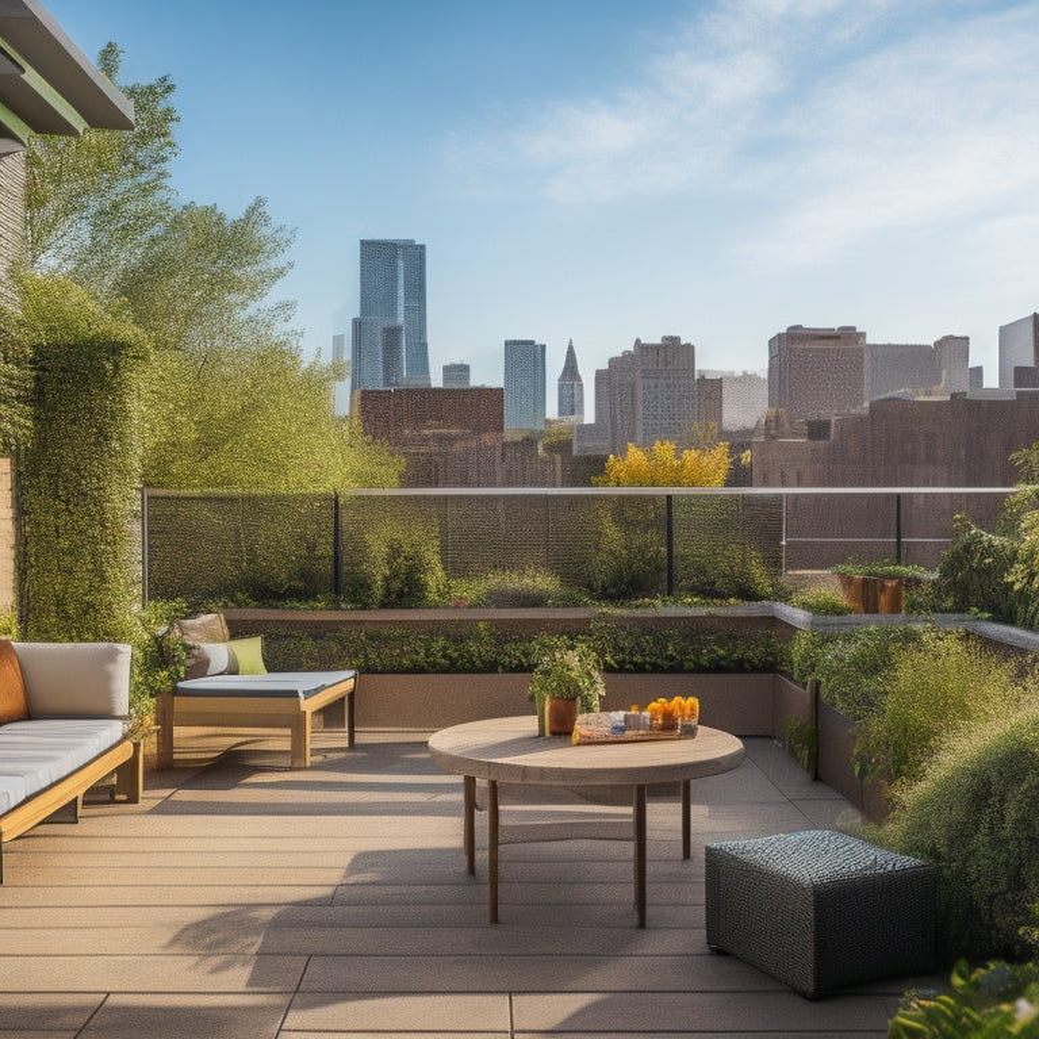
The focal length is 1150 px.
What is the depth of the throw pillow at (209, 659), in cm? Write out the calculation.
Endpoints: (185, 669), (235, 663)
Real size ≈ 29.2 cm
Apparent size = √((235 − 185)² + (669 − 663)²) = 50 px
Distance from the camera = focal length × real size ÷ apparent size = 1150 × 29.2 ÷ 50 = 671.6 cm
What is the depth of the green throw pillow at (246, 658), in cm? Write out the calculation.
Endpoints: (244, 638), (250, 675)
Real size ≈ 22.9 cm
Apparent size = √((250 − 244)² + (675 − 638)²) = 37 px
Distance from the camera = focal length × real size ÷ apparent size = 1150 × 22.9 ÷ 37 = 711.8 cm
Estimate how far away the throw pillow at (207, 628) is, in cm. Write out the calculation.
Endpoints: (180, 630), (227, 627)
Real size ≈ 30.0 cm
Apparent size = √((227 − 180)² + (630 − 627)²) = 47 px
Distance from the camera = focal length × real size ÷ apparent size = 1150 × 30.0 ÷ 47 = 734.0 cm
